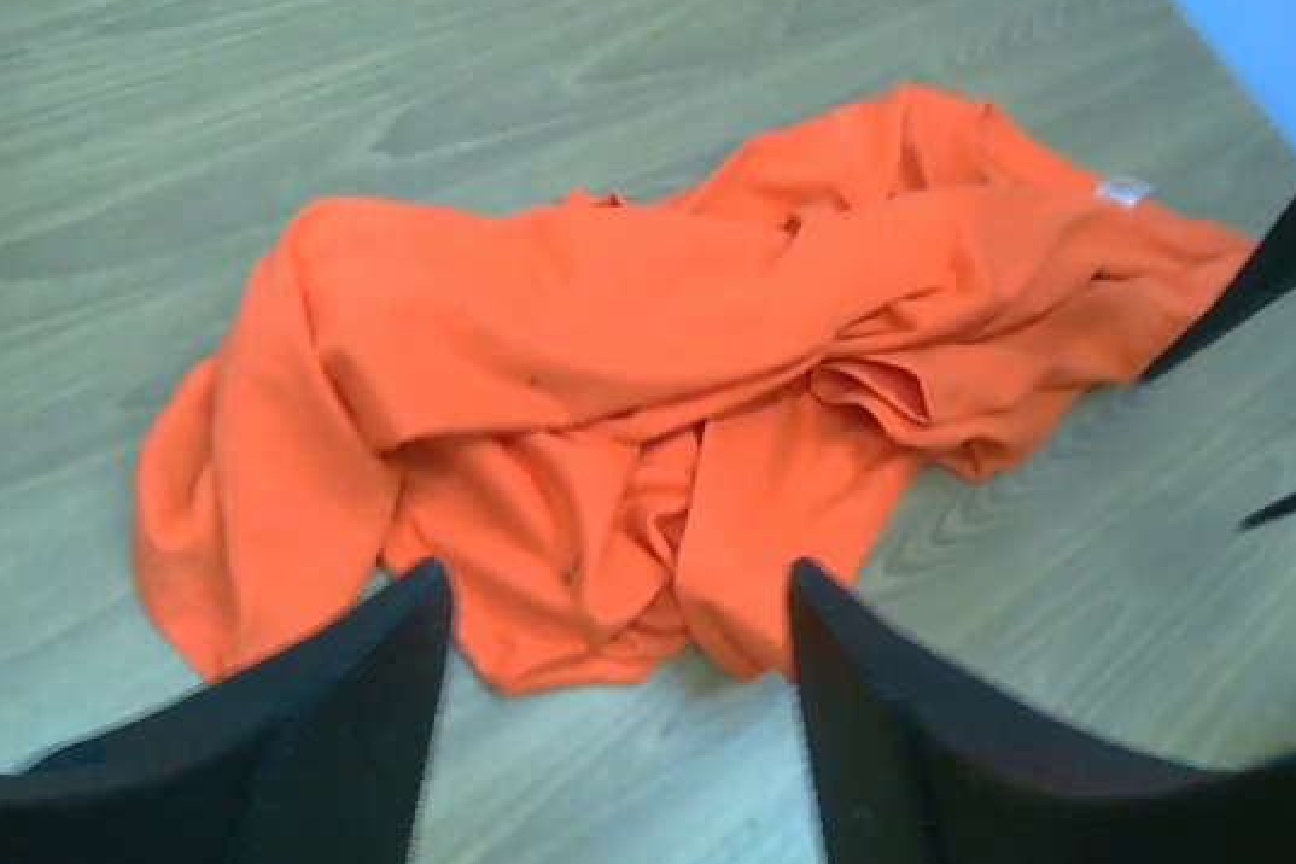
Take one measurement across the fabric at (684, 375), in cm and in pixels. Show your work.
Actual span ≈ 19.3 cm
Endpoints: (651, 203), (743, 674)
Span in pixels = √((743 - 651)² + (674 - 203)²) = 480 px
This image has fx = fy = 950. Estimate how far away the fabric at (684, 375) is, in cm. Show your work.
Depth = focal length · actual span / span in pixels = 950 · 19.3 / 480 = 38.2 cm
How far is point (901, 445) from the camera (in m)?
0.422
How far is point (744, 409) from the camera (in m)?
0.402
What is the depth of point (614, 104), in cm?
46.8
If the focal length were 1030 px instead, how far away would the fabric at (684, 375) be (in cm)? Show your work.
Depth = focal length · actual span / span in pixels = 1030 · 19.3 / 480 = 41.4 cm
